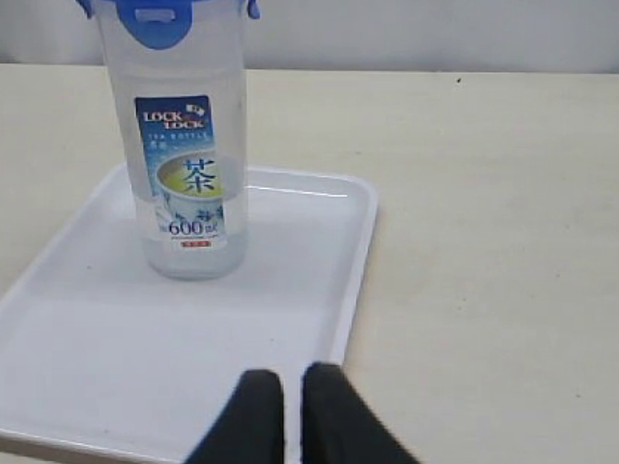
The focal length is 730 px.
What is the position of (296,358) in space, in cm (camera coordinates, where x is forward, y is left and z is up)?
(39.5, 0.7, -6.9)

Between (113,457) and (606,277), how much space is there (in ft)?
1.02

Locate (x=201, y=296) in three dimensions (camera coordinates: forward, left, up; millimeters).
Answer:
(435, 65, -39)

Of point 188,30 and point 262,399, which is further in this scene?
point 188,30

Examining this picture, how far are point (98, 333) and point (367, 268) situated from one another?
170 mm

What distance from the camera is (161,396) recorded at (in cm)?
36.7

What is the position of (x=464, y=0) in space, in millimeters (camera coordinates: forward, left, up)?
(703, -144, 216)

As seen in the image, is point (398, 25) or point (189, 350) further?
point (398, 25)

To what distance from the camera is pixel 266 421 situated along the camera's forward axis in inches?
3.71

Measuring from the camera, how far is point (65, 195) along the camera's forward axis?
1.731 feet

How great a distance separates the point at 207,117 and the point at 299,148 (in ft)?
0.75

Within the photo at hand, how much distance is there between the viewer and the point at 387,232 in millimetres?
496

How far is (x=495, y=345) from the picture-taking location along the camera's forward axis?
0.41 m

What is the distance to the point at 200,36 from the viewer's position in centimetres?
33.8

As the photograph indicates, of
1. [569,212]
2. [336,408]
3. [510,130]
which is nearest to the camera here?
[336,408]

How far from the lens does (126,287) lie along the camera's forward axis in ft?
1.44

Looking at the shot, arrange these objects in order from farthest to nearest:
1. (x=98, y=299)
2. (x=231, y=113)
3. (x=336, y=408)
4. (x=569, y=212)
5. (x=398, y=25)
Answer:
1. (x=398, y=25)
2. (x=569, y=212)
3. (x=98, y=299)
4. (x=231, y=113)
5. (x=336, y=408)

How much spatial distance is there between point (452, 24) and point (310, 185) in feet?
0.92

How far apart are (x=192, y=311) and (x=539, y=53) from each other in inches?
18.65

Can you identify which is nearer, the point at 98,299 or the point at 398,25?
the point at 98,299

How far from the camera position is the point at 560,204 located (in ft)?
1.75

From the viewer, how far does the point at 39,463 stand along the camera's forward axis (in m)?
0.33

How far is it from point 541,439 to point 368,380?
8.6 centimetres
